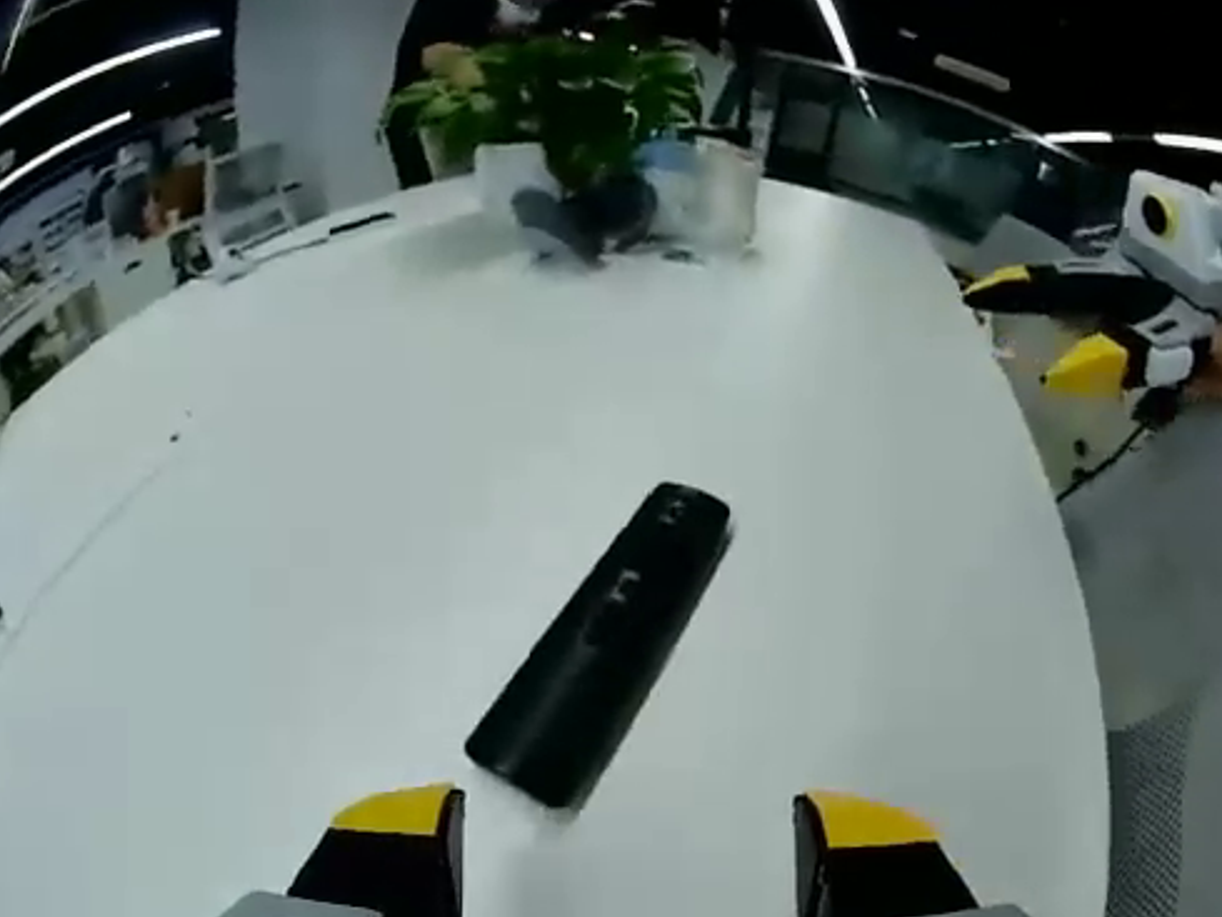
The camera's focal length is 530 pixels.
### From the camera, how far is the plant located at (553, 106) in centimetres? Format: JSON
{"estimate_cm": 44.3}

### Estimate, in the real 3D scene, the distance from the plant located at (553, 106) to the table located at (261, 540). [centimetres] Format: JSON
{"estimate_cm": 53.6}

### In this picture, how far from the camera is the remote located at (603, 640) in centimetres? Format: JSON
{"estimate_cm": 18.6}

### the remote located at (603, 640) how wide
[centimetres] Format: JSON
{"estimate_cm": 4.3}

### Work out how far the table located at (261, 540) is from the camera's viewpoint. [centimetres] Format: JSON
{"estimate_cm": 22.0}

